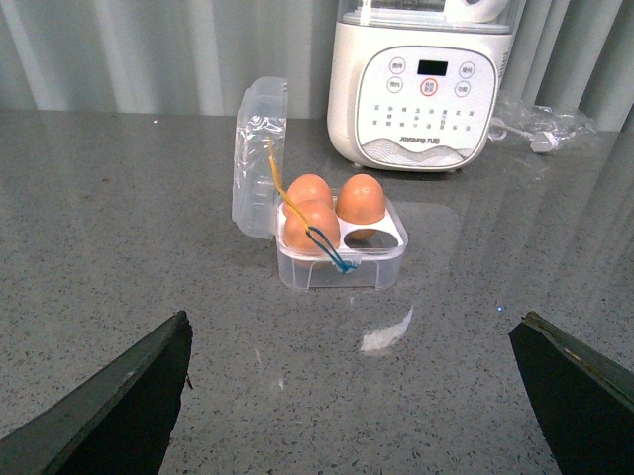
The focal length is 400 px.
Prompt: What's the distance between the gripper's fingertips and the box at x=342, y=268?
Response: 17.5 cm.

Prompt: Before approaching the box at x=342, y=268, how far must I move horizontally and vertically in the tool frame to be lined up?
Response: 0.9 cm to the right, 8.4 cm down.

